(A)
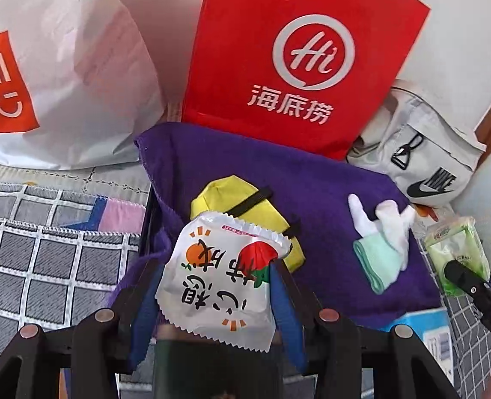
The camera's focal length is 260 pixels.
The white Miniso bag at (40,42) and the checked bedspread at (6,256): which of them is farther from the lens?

the checked bedspread

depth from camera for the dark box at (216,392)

approximately 11.8 centimetres

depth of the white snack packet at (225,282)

approximately 12.0 centimetres

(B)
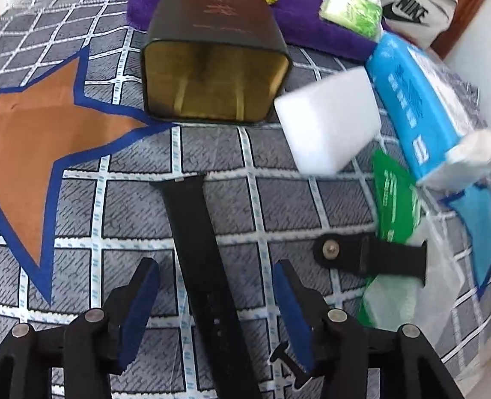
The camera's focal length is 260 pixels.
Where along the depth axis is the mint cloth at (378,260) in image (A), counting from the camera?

approximately 28.2 centimetres

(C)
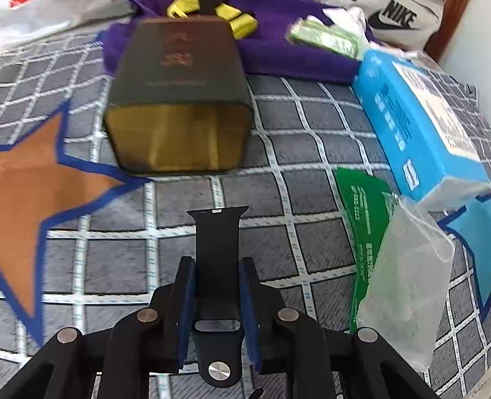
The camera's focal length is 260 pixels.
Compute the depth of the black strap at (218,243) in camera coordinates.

approximately 12.4 centimetres

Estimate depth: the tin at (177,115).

approximately 12.4 centimetres

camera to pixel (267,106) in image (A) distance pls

approximately 27.3 centimetres

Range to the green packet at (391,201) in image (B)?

approximately 16.5 centimetres

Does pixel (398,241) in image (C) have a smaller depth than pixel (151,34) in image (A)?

yes

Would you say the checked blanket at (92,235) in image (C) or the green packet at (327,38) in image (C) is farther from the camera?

the green packet

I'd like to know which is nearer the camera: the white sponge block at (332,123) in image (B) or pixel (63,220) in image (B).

pixel (63,220) in image (B)

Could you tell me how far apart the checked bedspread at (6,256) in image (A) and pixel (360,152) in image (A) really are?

approximately 46.4 centimetres

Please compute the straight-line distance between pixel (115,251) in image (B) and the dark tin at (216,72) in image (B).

approximately 10.6 centimetres

